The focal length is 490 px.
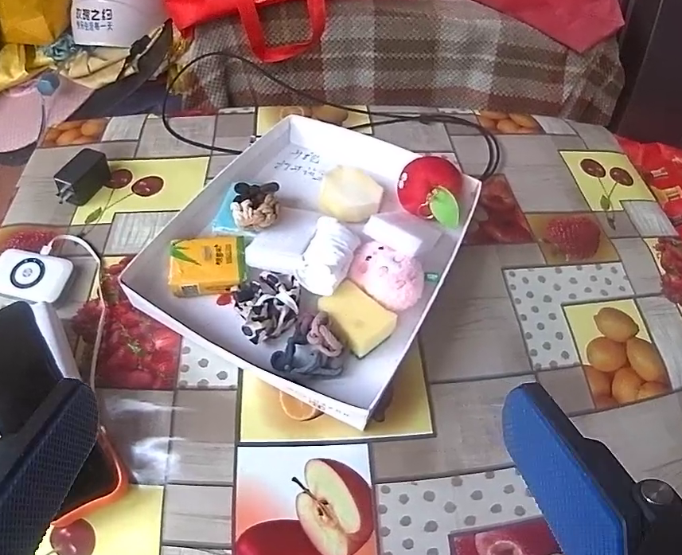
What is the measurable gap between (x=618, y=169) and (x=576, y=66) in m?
0.192

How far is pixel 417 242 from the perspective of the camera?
43.1 centimetres

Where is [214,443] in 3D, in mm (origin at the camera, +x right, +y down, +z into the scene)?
(-98, 133, 367)

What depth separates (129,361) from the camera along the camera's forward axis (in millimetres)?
406

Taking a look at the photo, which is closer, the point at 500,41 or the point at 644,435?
the point at 644,435

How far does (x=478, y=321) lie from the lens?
0.457 meters

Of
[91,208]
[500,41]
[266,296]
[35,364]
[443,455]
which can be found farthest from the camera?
[500,41]

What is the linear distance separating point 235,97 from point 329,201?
387 millimetres

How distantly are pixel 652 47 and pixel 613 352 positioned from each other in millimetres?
579

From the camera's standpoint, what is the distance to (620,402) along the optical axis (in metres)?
0.404

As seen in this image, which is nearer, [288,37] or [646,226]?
[646,226]

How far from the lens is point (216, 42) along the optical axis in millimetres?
690

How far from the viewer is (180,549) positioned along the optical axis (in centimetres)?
30.8

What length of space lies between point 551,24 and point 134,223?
0.656 meters

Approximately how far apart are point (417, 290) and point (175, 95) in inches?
23.14

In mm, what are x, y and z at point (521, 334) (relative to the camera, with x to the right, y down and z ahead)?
(174, 56, 450)

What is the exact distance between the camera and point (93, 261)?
1.561ft

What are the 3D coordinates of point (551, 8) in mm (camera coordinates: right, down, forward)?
(325, -396, 612)

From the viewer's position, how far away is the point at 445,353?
43.3 centimetres

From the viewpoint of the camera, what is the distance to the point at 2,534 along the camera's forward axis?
0.062 m

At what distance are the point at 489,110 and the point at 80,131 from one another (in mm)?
644

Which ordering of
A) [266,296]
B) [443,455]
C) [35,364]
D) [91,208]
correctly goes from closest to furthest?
[35,364] → [443,455] → [266,296] → [91,208]
